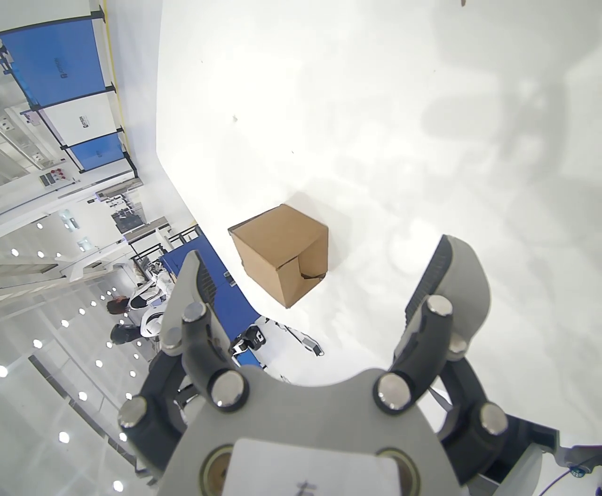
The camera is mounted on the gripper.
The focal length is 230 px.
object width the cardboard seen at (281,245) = 4.4 inches
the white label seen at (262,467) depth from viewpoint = 1.6 inches
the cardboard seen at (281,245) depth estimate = 9.5 inches
